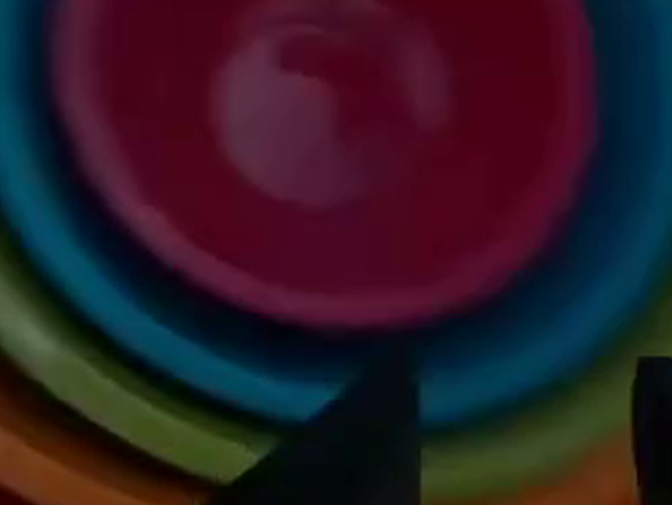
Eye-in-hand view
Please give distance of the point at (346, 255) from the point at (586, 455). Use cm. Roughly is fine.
approx. 6 cm

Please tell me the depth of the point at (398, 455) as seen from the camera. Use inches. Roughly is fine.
approx. 3 in

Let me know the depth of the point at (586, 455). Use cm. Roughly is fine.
approx. 17 cm

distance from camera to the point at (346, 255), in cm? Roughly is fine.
approx. 19 cm

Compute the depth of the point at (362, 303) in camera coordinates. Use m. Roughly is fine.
approx. 0.18 m

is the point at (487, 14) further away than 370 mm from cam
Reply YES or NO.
NO

